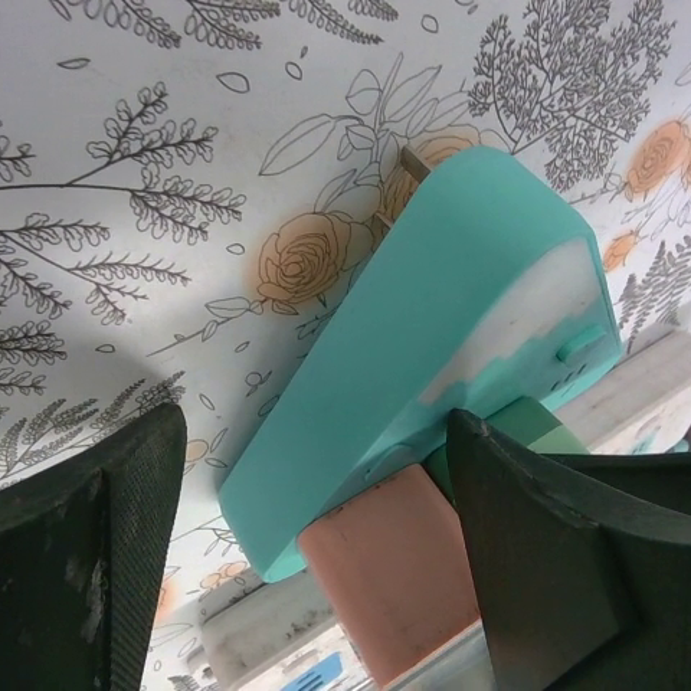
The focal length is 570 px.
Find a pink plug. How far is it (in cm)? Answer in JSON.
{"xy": [392, 577], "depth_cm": 13.9}
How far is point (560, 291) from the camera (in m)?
0.120
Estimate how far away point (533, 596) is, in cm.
8.8
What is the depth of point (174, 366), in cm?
14.3
